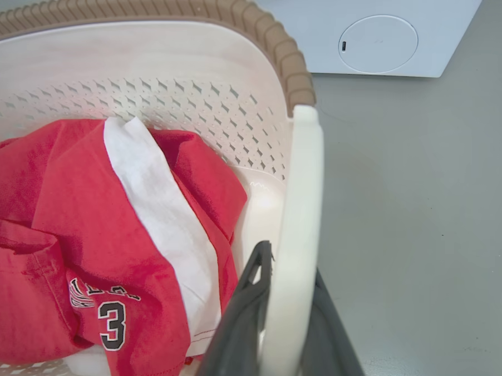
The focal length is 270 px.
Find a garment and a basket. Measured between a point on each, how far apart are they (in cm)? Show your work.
Garment: pixel (84, 262), depth: about 17.5 cm
Basket: pixel (188, 64), depth: about 14.1 cm
Difference across the image: about 13.6 cm
Depth difference = 17.5 - 14.1 = 3.4 cm
Straight-line distance = sqrt(difference across the image^2 + depth difference^2) = sqrt(13.6^2 + 3.4^2) = 14.0 cm
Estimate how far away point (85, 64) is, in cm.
15.1
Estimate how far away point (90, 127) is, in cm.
18.3
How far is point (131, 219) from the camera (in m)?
0.17
